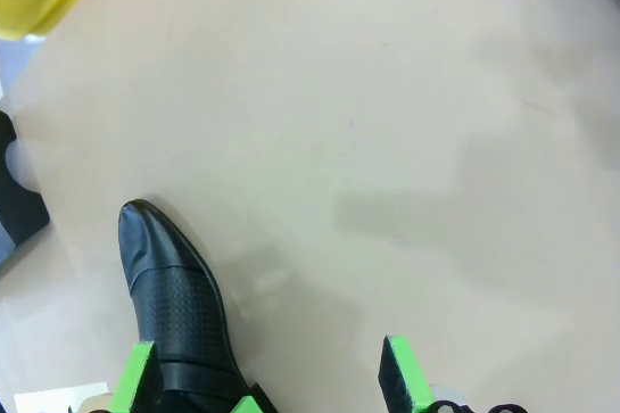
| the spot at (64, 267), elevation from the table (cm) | 0.0 |
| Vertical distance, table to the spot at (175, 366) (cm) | 7.2 |
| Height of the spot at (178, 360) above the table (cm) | 6.8 |
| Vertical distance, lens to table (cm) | 28.6 |
